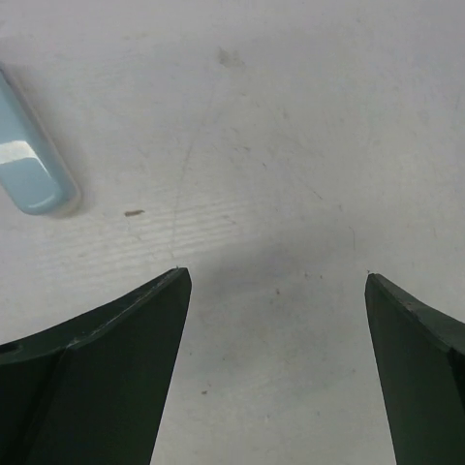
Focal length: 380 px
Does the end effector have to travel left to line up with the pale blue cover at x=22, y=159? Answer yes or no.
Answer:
Yes
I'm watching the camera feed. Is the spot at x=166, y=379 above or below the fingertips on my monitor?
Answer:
Below
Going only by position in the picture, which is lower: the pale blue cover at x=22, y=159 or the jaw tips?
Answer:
The jaw tips
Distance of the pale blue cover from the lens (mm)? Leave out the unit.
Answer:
210
